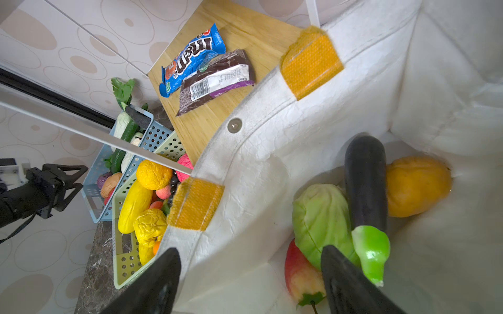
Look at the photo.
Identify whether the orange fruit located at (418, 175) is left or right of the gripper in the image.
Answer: right
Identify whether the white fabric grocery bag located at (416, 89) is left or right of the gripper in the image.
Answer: right
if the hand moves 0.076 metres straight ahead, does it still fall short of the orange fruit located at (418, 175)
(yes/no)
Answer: Yes
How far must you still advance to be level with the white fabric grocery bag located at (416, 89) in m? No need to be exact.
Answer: 0.09
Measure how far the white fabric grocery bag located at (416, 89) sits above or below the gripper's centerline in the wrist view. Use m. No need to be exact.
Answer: up: 0.07
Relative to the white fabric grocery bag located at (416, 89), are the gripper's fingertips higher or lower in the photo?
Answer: Lower
